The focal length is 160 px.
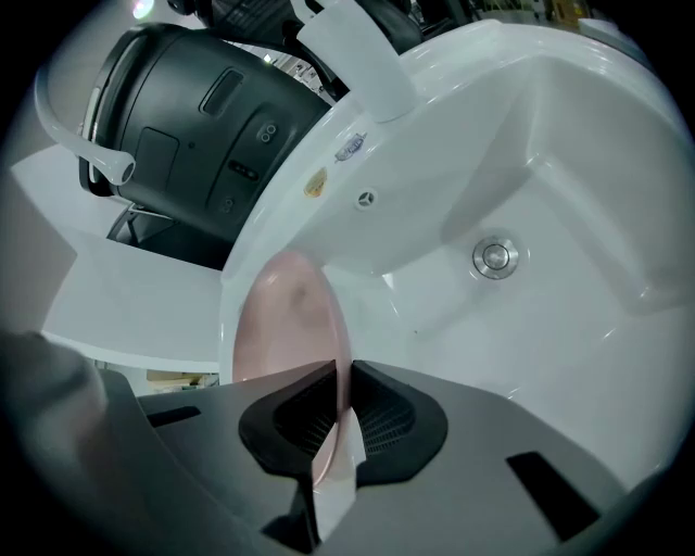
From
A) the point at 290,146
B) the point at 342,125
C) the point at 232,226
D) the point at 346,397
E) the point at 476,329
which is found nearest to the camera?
the point at 346,397

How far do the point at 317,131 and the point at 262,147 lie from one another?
279mm

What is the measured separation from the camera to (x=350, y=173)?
143 millimetres

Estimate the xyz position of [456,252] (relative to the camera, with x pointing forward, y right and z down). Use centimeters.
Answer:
(19.5, 14.3, -3.5)

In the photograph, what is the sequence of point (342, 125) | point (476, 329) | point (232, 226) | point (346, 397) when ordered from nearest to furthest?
point (346, 397) < point (342, 125) < point (476, 329) < point (232, 226)

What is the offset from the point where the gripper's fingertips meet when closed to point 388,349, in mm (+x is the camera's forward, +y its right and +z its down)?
(123, 65, 52)

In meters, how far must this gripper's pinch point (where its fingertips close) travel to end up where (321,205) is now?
0.142

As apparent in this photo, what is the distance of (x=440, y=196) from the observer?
16.1 centimetres

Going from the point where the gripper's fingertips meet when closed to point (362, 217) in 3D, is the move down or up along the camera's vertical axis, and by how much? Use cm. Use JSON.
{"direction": "up", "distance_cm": 11.9}

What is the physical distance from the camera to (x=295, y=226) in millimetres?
185

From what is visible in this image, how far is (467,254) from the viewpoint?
0.616 ft

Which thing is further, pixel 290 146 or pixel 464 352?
pixel 290 146

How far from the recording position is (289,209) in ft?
0.638

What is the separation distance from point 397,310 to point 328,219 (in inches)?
6.13

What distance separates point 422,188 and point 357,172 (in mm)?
72

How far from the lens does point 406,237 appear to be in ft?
0.658

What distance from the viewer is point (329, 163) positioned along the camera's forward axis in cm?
16.0

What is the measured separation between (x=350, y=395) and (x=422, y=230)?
7.65 inches

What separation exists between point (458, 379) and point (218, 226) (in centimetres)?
68.2

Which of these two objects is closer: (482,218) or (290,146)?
(482,218)

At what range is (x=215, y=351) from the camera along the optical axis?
0.905ft

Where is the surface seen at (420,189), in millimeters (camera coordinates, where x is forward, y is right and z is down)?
(153, 76, -94)

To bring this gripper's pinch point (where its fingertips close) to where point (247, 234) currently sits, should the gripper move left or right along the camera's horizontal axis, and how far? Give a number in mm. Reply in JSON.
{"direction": "left", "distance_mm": 171}

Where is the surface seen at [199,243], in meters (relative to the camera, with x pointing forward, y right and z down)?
(0.450, -0.524, -0.121)

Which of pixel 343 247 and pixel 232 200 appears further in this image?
pixel 232 200

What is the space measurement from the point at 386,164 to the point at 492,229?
6.36 inches

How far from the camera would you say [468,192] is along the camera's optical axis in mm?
157
